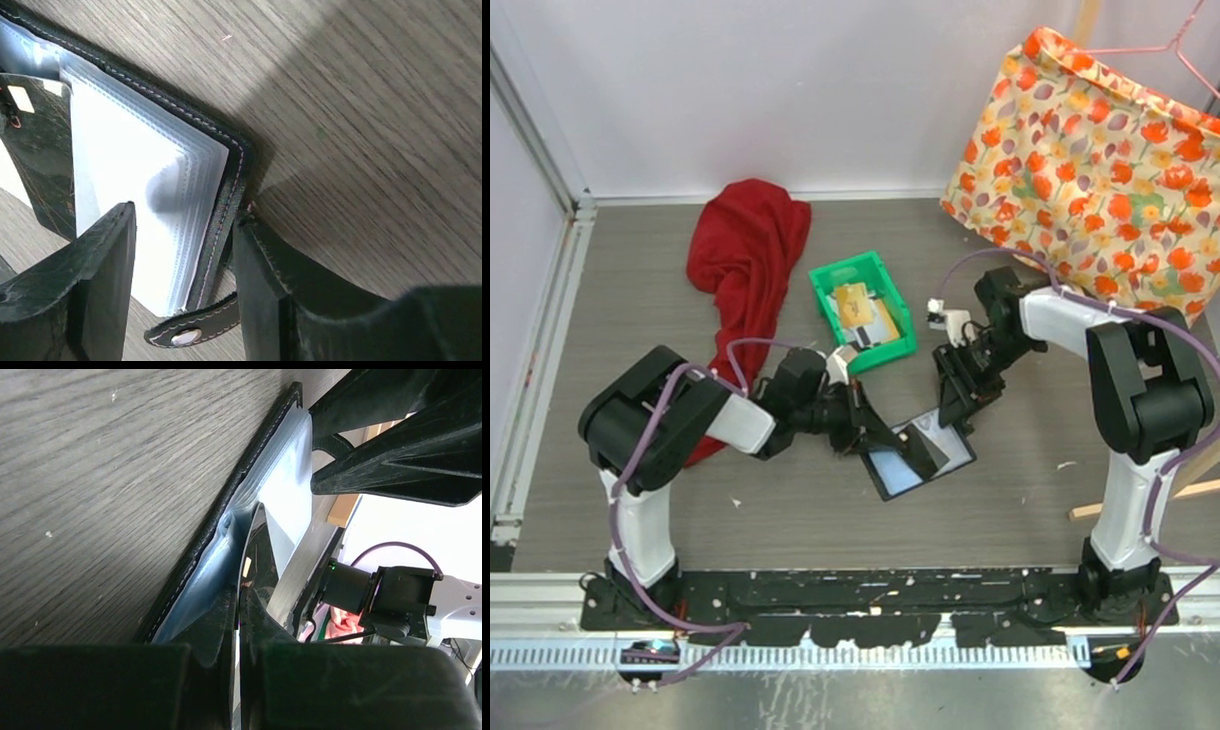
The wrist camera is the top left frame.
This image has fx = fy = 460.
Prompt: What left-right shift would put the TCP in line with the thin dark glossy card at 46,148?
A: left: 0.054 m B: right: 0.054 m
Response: A

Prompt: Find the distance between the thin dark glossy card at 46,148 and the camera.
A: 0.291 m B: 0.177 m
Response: B

